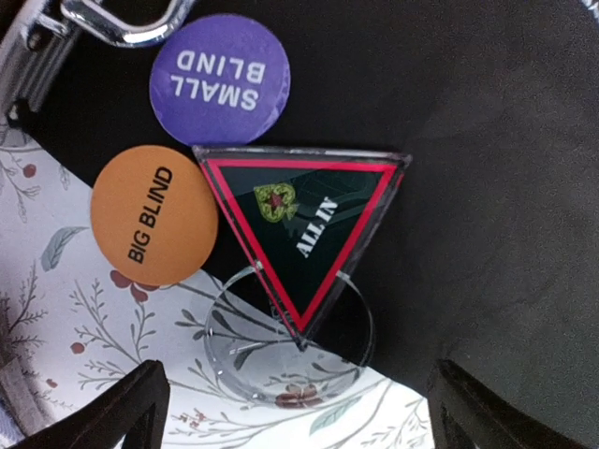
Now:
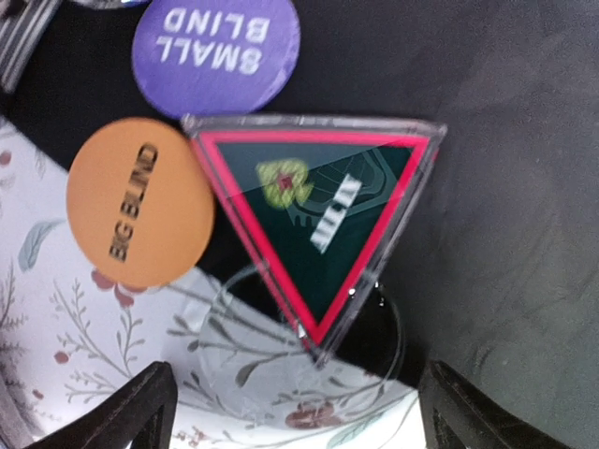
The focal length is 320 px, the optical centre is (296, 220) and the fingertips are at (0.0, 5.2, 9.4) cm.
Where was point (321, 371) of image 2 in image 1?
[305, 357]
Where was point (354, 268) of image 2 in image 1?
[332, 270]
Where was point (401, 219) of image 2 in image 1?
[372, 230]
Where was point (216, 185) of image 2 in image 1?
[220, 202]
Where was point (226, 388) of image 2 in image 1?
[226, 372]
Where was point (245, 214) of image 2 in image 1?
[243, 226]
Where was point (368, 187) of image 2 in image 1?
[344, 204]
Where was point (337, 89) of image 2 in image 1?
[321, 123]
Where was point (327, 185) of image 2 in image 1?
[311, 203]
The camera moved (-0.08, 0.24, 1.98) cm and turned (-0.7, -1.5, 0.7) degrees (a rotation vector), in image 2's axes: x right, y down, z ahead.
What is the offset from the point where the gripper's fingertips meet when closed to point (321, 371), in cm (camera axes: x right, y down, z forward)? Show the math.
Same point in image 1: (305, 357)
Lens distortion: noticeable, but triangulation still works here
Corrected for the turn = (305, 357) rotated by (0.7, 1.5, -0.7) degrees = (315, 352)
Disparity in y = 352 − 371 = -19 px
Pixels from centre = 352 − 220 = 132 px
Depth = (focal length × move down − pixels from centre × move ahead) ÷ disparity = (320 × 0.24 − 132 × 1.98) ÷ (-19) = (76.8 − 261.36) ÷ (-19) = -184.56 ÷ (-19) = 9.7 cm
Right of the camera ≈ 0.8 cm
Down from the camera ≈ 5.0 cm
Offset = (right, down, depth) − fingertips = (0.8, 5.0, 9.7) − (0.0, 5.2, 9.4) = (0.8, -0.2, 0.3) cm
Between the fingers? yes
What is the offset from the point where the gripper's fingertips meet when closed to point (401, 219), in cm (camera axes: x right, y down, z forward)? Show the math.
Same point in image 1: (372, 230)
Lens distortion: too large to triangulate
Depth by eye ≈ 7.9 cm
Right of the camera = (x − centre x) × depth ÷ focal length = (401 − 296) × 7.9 ÷ 320 = 2.6 cm
Down from the camera = (y − centre y) × depth ÷ focal length = (219 − 220) × 7.9 ÷ 320 = 0.0 cm
Offset = (right, down, depth) − fingertips = (2.6, 0.0, 7.9) − (0.0, 5.2, 9.4) = (2.6, -5.2, -1.5) cm
Between the fingers? no
